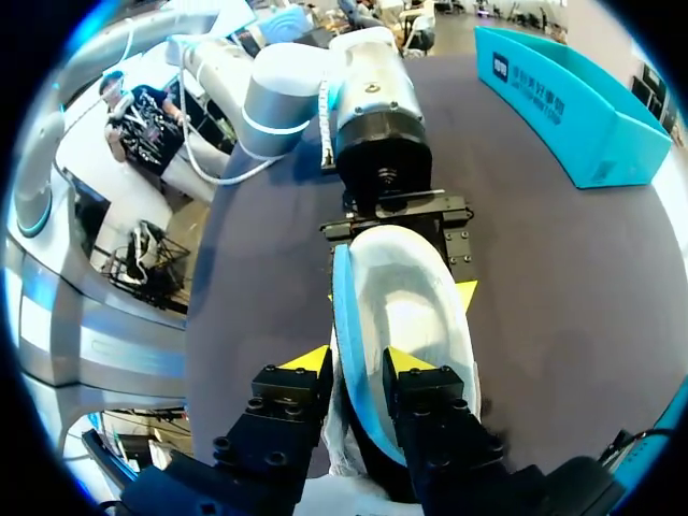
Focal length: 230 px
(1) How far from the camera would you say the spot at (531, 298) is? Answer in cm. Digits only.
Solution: 17.5
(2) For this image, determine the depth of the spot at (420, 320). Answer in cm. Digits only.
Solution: 15.4
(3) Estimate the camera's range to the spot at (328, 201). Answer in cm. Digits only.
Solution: 29.5
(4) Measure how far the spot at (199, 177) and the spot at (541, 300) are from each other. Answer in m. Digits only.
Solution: 1.912
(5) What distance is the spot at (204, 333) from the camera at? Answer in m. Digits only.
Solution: 0.280
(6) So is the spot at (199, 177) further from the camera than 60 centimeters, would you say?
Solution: yep
